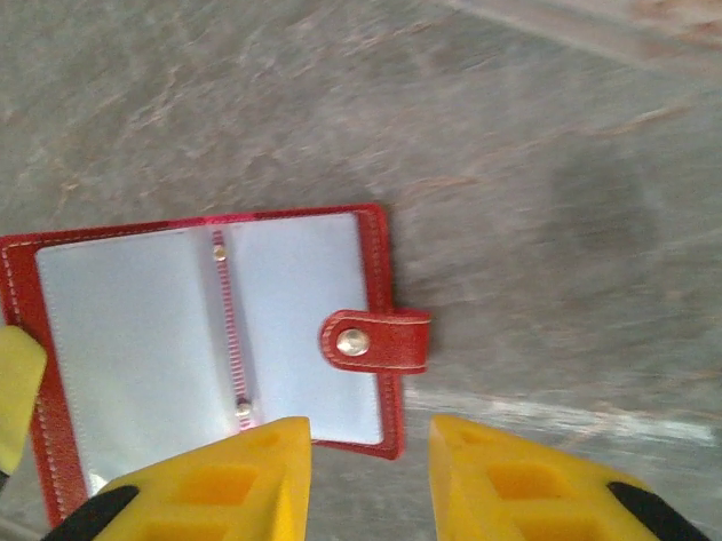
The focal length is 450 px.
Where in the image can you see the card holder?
[145, 328]

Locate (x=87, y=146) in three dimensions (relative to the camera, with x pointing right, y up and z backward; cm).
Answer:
(-14.9, 6.7, -24.3)

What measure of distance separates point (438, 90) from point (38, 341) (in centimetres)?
15.7

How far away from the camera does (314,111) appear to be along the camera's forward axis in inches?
6.97

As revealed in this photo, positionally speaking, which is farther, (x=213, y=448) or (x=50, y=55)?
(x=50, y=55)

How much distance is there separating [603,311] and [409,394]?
78mm

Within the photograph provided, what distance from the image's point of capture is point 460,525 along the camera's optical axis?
0.065 metres

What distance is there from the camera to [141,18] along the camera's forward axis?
21.1 cm

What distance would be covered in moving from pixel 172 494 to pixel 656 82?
154 millimetres

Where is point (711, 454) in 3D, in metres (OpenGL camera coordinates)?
(0.107, -0.056, -0.134)

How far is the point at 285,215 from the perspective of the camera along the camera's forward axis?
188mm

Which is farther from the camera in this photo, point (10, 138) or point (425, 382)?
point (10, 138)

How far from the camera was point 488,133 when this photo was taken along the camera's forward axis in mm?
149

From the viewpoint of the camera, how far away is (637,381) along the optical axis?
140mm

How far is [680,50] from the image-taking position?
0.117 m

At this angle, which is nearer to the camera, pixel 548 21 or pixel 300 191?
pixel 548 21

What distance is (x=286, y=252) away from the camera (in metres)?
0.189

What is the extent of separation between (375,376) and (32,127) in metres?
0.250
